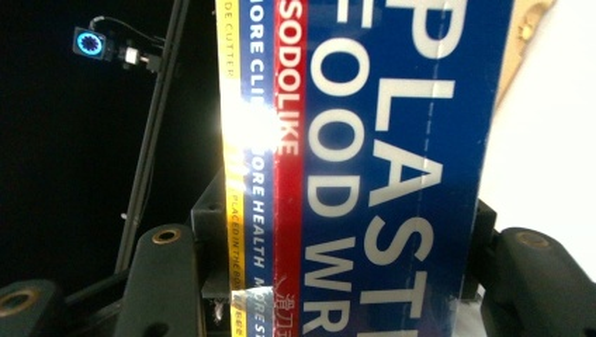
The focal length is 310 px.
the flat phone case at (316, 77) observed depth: flat phone case not found
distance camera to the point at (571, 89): 27 centimetres
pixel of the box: (359, 169)
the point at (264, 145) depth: 6 centimetres
